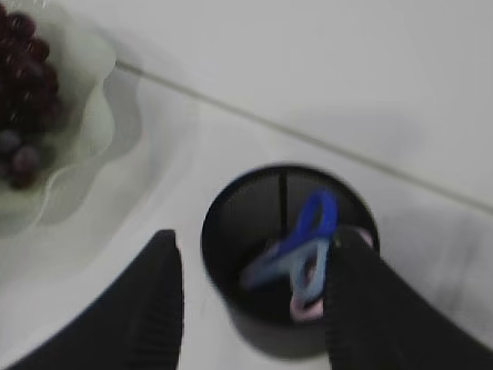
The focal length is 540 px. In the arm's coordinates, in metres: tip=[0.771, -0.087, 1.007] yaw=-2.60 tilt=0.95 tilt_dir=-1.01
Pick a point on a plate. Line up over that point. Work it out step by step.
Plate: at (89, 60)
Spot straight below the gripper: (258, 369)
Error right in the picture ≈ -0.120 m
Error up in the picture ≈ 0.210 m
Picture right, in the arm's axes = (cos(yaw), sin(yaw)) = (cos(-2.60), sin(-2.60)) = (-0.857, -0.516)
Picture up, in the arm's axes = (-sin(yaw), cos(yaw)) = (0.516, -0.857)
Move = error right × picture right + error up × picture up = -0.120 × (-0.857, -0.516) + 0.210 × (0.516, -0.857) = (0.211, -0.118) m
Goal = tip + move = (0.771, -0.087) + (0.211, -0.118) = (0.982, -0.205) m
Distance to move = √(0.211² + (-0.118)²) = 0.242 m
Already lined up (within 0.02 m)? 0.242 ≥ 0.02, so no
